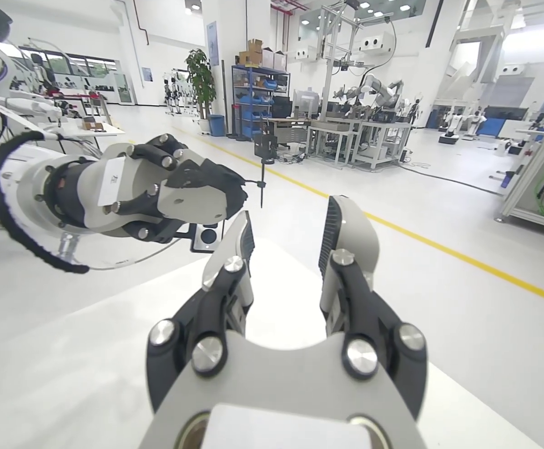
Q: Pixel 450,57 is further than pixel 425,216 by how much? Tell me briefly.
A: 6.9 feet, approximately.
Q: i need the depth for pixel 303,26
Answer in a sentence.
A: That's 18.2 feet.
Q: is pixel 435,219 nearer to camera compared to pixel 347,163
A: Yes
Q: Distance of pixel 364,135 from camera < 20 feet?
A: Yes
Q: Using depth, how far is pixel 303,26 from pixel 325,107? Tell me briefly.
A: roughly 12.6 feet
